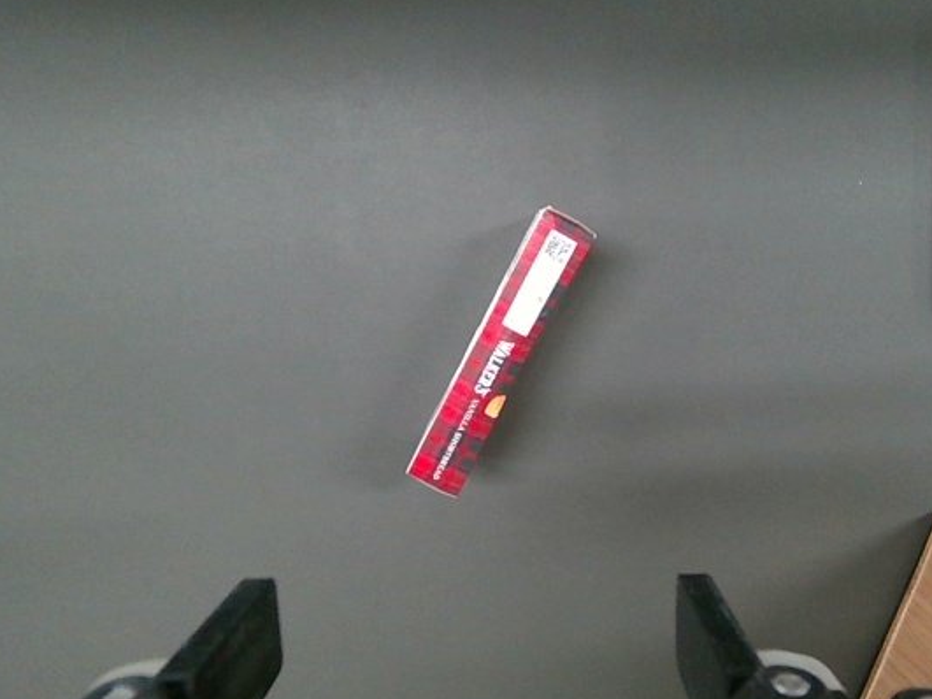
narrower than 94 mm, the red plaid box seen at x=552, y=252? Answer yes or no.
yes
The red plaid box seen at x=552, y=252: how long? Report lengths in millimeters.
217 mm
